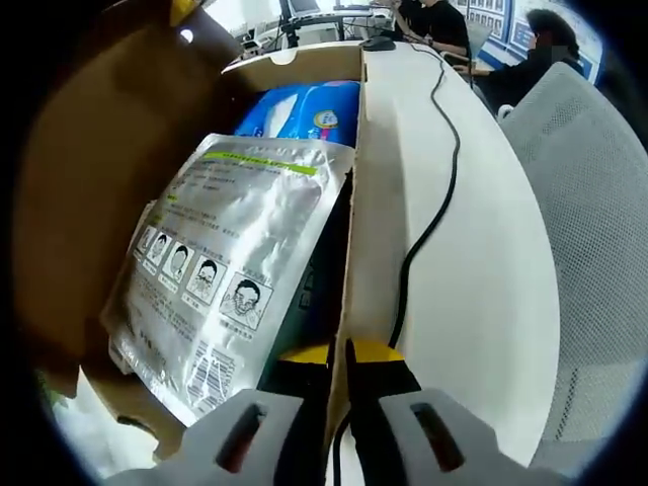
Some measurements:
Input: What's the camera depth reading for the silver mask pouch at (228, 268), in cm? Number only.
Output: 8.1
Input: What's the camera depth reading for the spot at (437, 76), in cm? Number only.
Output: 25.7
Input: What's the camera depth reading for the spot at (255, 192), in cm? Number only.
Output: 9.6
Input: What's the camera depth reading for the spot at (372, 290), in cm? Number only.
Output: 13.3
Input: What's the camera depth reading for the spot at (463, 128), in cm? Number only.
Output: 18.9
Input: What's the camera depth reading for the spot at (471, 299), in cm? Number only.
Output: 12.0
